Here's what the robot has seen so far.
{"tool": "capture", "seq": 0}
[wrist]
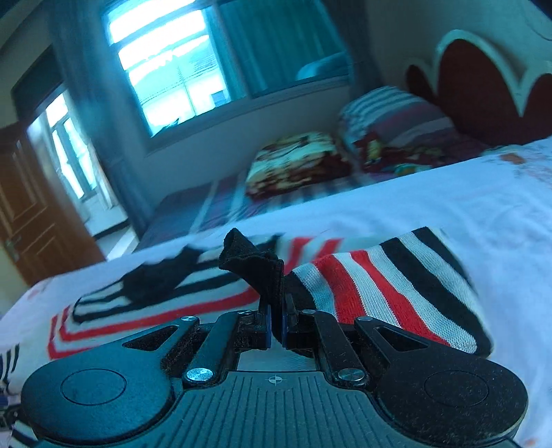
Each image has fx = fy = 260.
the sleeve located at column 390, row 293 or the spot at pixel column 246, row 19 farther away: The spot at pixel column 246, row 19
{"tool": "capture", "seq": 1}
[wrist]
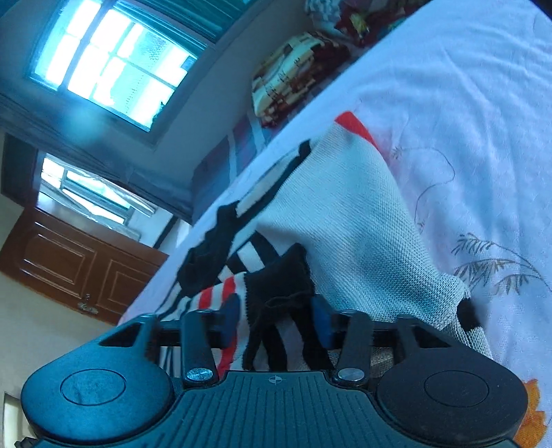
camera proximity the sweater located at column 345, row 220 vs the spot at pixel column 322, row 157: The sweater located at column 345, row 220
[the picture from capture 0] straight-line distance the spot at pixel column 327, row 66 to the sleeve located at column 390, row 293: 1.8 meters
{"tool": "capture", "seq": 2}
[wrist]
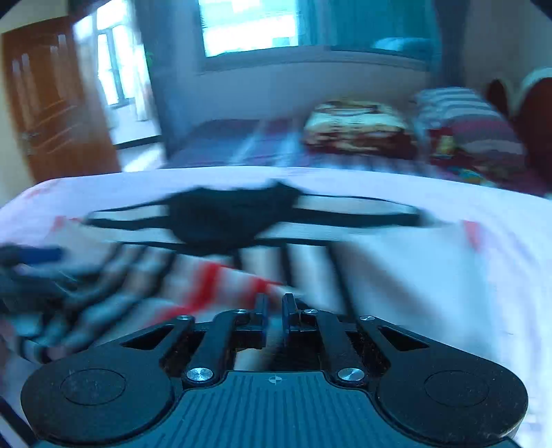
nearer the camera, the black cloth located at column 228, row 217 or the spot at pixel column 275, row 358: The spot at pixel column 275, row 358
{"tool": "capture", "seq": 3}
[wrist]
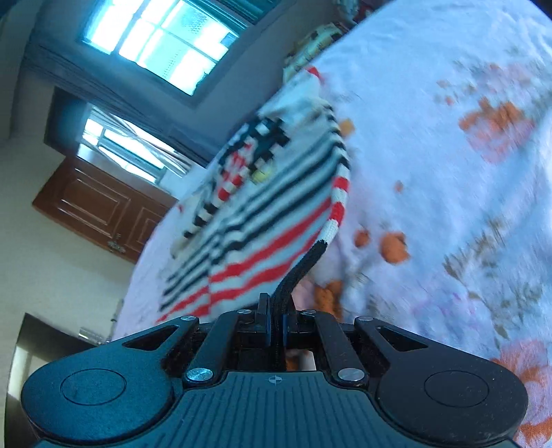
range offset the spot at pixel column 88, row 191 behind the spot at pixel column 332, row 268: 1.8 meters
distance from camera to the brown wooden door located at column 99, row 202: 2.0 meters
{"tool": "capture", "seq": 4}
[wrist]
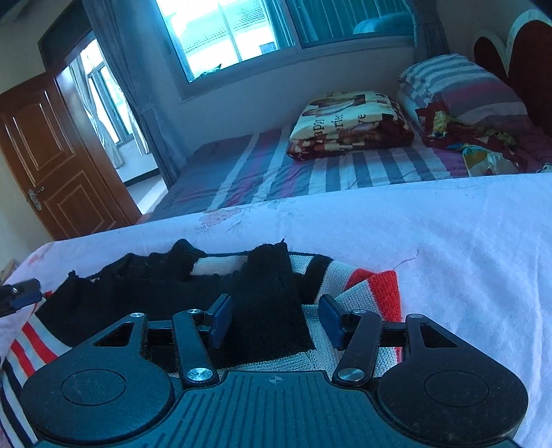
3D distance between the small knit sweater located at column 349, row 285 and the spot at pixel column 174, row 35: 1.9 meters
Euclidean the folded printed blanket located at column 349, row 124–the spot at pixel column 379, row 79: 0.7 meters
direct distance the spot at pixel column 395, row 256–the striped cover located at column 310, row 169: 0.8 meters
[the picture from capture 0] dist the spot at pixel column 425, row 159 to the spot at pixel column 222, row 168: 1.2 meters
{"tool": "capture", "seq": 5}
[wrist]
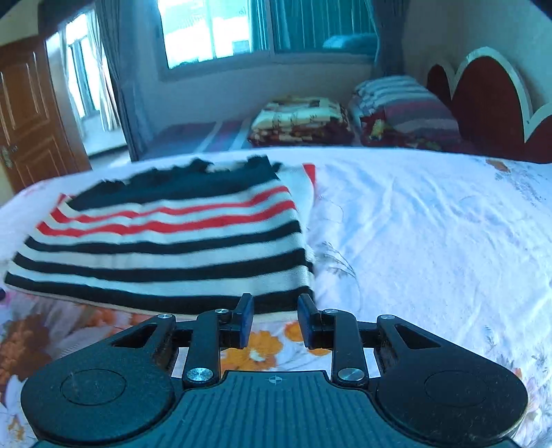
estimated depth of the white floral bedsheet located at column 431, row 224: 0.3 meters
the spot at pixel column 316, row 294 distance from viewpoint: 0.2 meters
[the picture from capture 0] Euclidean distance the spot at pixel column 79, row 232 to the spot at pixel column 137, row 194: 0.9 meters
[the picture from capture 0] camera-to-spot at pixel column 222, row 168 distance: 1.7 meters
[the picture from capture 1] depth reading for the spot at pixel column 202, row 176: 1.6 meters
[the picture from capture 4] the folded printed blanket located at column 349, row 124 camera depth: 0.9 meters
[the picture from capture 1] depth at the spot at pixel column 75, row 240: 1.8 meters
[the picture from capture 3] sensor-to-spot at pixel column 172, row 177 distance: 3.8 meters
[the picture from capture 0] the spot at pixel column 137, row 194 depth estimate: 1.6 meters
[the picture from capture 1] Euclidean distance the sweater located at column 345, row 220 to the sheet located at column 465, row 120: 0.1 meters
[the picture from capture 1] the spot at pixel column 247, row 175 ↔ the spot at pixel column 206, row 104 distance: 1.4 meters
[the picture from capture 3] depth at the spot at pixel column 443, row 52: 0.2 meters
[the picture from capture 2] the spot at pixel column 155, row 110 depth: 1.4 meters
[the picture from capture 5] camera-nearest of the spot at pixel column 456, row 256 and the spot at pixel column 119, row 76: The spot at pixel column 456, row 256
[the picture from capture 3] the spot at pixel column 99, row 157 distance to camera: 2.2 meters
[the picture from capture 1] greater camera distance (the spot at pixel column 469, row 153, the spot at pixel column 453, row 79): The spot at pixel column 453, row 79
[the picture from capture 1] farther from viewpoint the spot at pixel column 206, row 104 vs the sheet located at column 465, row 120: The spot at pixel column 206, row 104
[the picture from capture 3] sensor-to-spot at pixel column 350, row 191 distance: 0.2 meters
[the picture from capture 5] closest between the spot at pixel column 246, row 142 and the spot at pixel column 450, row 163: The spot at pixel column 450, row 163
